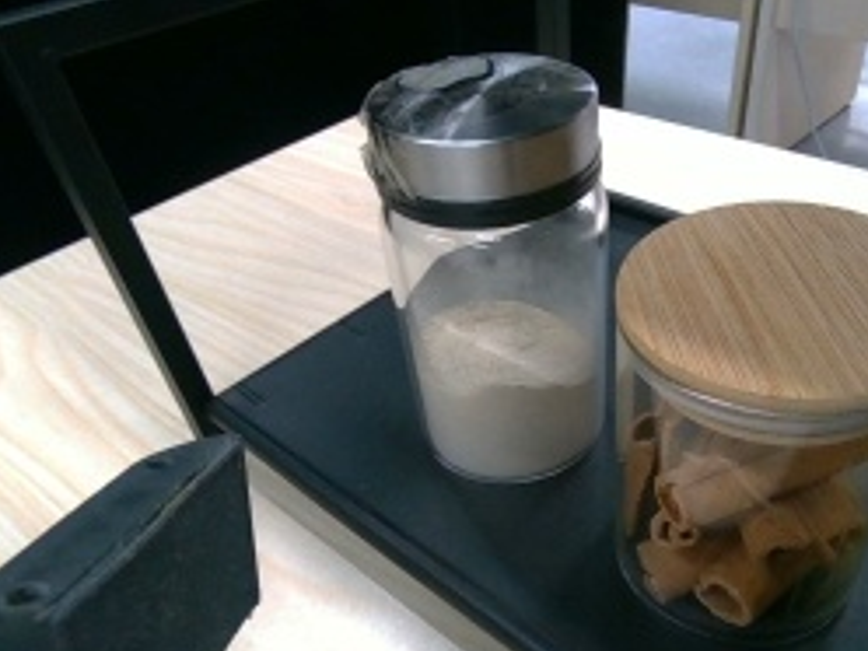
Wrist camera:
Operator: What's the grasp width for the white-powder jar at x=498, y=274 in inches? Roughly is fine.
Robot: approximately 2 inches
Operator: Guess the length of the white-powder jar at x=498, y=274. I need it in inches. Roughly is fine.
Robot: approximately 4 inches
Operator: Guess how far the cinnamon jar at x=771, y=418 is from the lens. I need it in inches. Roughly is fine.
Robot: approximately 5 inches
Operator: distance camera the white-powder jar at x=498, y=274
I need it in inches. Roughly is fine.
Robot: approximately 7 inches
